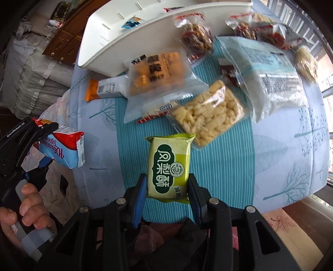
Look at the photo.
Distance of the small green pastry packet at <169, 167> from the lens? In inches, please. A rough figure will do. 4 inches
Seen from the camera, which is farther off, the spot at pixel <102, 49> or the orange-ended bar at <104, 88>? the orange-ended bar at <104, 88>
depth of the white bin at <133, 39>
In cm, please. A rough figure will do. 13 centimeters
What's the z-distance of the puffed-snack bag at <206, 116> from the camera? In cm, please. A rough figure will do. 16 centimeters
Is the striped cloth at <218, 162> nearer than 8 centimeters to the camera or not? no
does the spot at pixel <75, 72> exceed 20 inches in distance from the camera no
